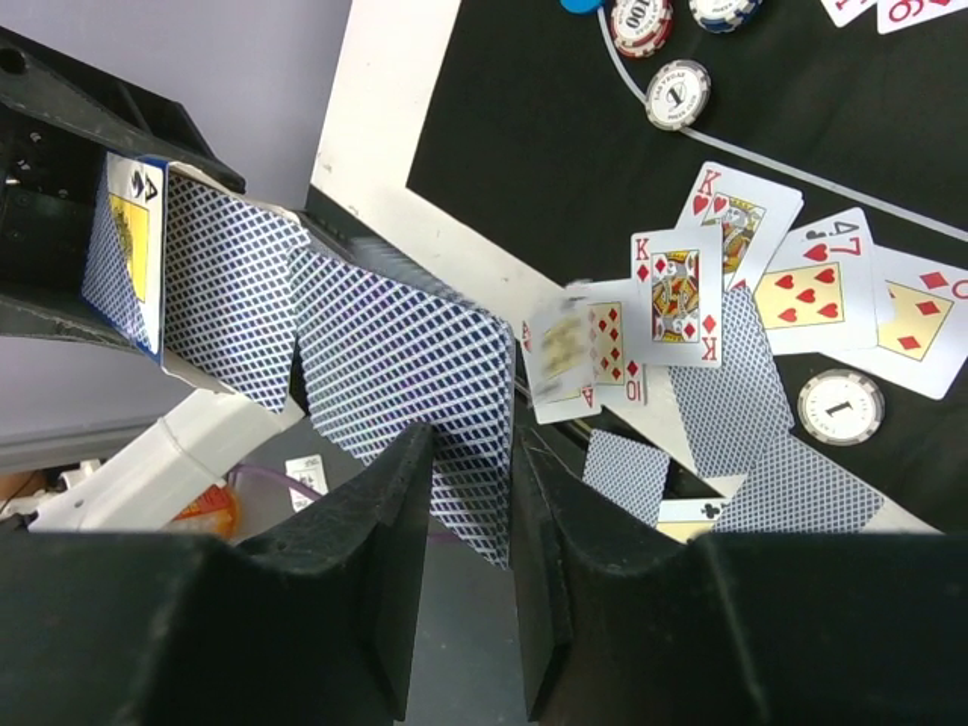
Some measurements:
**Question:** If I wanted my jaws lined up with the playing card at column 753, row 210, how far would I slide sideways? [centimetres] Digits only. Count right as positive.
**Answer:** +16.3

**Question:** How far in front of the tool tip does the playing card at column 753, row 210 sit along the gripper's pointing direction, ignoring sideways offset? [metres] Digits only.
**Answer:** 0.209

